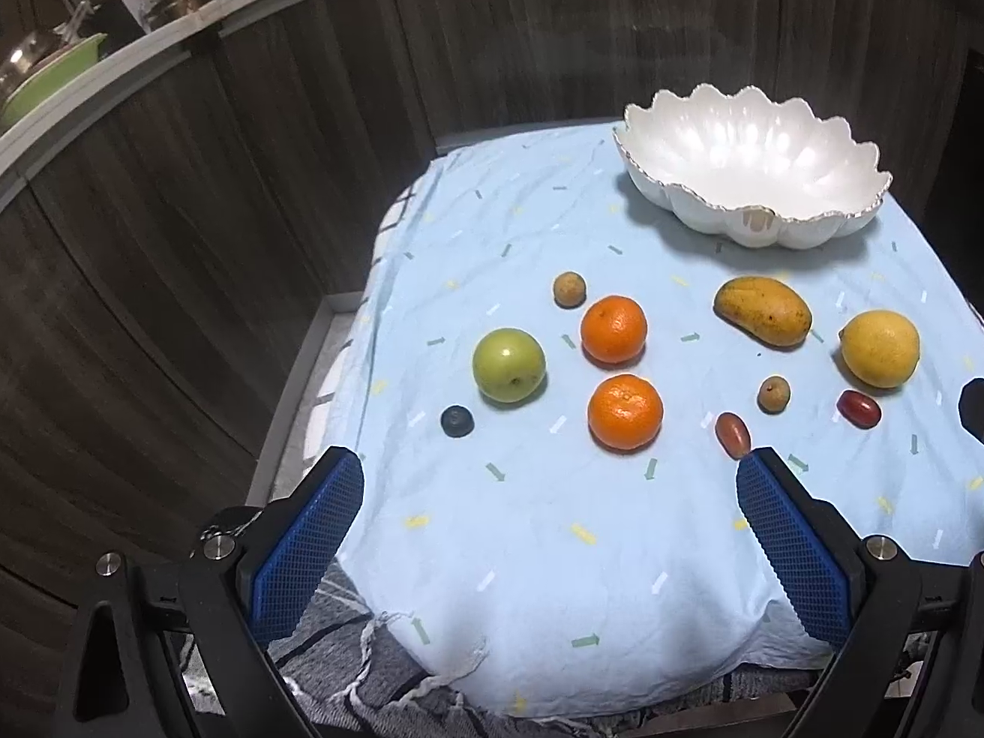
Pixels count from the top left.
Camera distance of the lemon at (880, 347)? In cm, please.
I'd say 24.9 centimeters.
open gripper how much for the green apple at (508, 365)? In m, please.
Looks like 0.047 meters.
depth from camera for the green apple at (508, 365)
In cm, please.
Close to 28.5 centimeters.
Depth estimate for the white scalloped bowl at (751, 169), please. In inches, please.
It's roughly 18.7 inches from the lens.
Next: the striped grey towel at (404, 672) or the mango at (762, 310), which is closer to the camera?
The striped grey towel is nearer the lens.
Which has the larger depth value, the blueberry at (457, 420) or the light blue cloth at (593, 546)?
The blueberry sits farther back.
